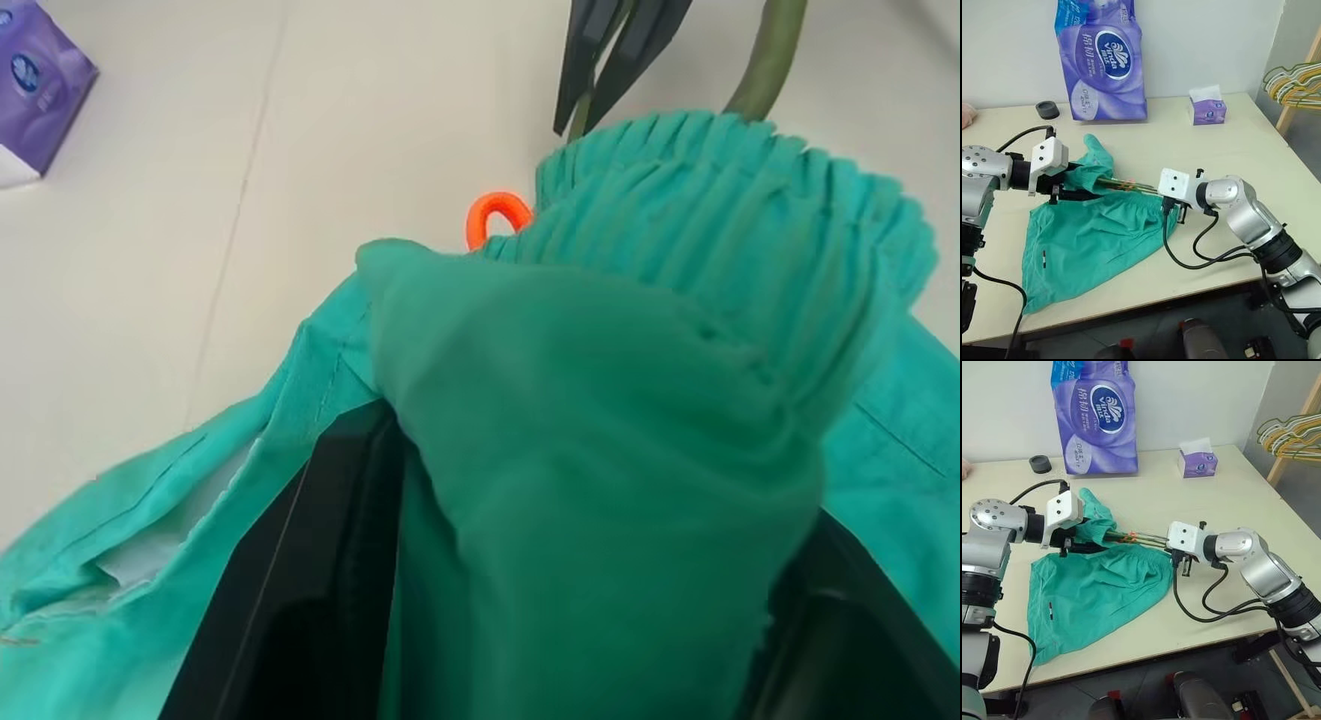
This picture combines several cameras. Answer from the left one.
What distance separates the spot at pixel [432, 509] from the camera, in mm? Looks like 74 mm.
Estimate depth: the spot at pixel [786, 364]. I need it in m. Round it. Approximately 0.07 m.
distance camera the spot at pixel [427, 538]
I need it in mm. I'd say 73 mm.
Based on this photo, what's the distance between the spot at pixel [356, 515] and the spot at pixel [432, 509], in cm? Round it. It comes to 1 cm.
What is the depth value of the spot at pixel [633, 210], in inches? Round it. I'd say 3 in.
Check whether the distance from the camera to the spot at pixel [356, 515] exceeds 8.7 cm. No
